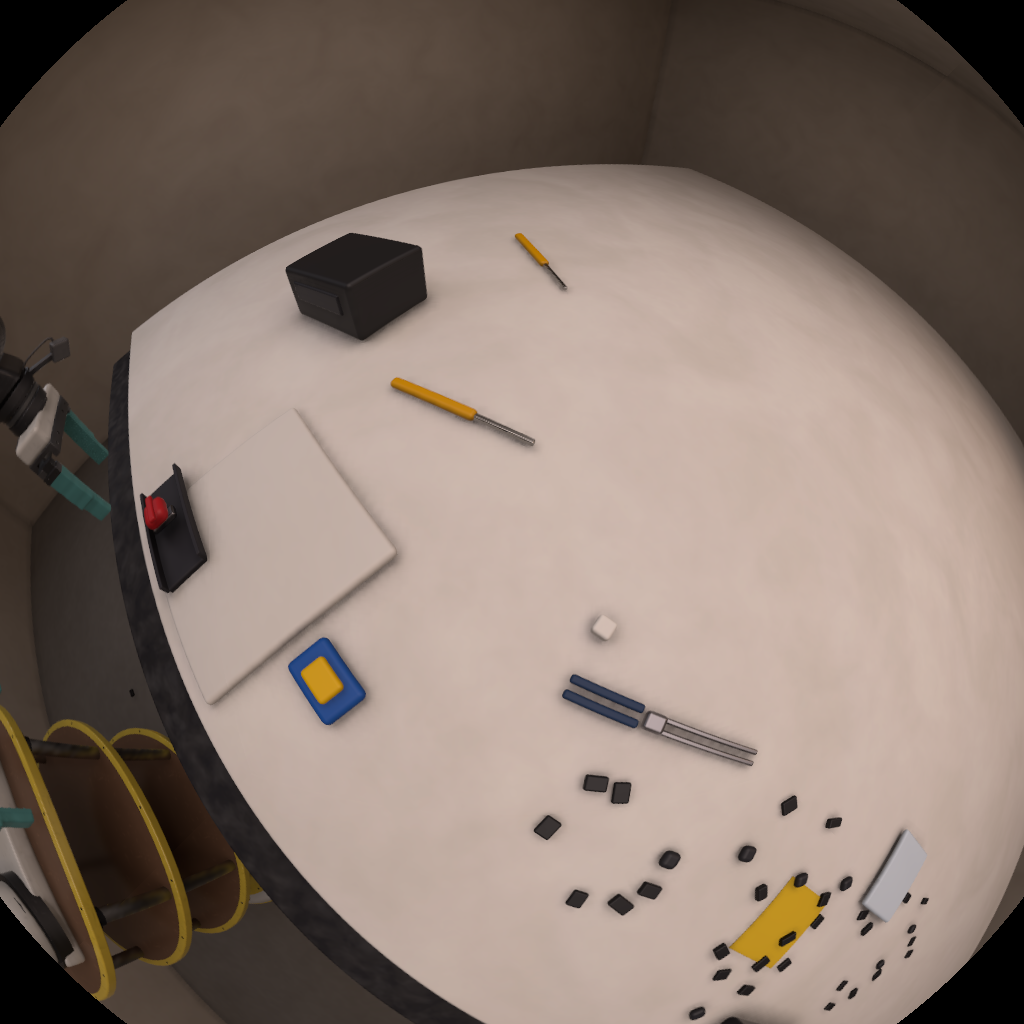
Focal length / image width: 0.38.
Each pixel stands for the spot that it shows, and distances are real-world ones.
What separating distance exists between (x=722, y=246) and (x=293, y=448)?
5.274ft

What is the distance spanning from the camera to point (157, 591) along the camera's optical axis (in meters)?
0.431

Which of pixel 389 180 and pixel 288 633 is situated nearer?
pixel 288 633

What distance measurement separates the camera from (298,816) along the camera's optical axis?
31.7 centimetres

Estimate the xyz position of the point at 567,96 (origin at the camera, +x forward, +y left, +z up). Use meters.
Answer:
(1.856, -0.466, 3.487)

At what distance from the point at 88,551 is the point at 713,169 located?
5.870m

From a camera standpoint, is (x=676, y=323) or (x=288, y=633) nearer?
(x=288, y=633)

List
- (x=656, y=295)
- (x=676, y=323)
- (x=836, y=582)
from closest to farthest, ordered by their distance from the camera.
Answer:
(x=836, y=582) < (x=676, y=323) < (x=656, y=295)

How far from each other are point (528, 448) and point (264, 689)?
50.7 centimetres

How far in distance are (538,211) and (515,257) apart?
458 mm

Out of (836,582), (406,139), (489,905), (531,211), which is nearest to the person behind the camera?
(489,905)

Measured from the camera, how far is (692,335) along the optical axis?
753mm

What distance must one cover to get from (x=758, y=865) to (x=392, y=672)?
573 mm

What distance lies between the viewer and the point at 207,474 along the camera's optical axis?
520 millimetres

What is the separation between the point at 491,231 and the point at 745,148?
12.130 ft

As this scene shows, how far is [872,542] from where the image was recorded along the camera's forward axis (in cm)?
52.4

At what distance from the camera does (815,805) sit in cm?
31.9

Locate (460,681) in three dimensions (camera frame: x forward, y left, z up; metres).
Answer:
(0.418, 0.060, -0.197)

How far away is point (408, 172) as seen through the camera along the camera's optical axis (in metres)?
1.840

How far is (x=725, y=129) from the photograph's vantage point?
6.596ft

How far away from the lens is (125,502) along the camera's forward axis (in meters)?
0.542

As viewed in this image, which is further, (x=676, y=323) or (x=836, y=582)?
(x=676, y=323)

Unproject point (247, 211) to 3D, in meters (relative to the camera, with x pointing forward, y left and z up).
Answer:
(1.354, 1.511, 1.717)
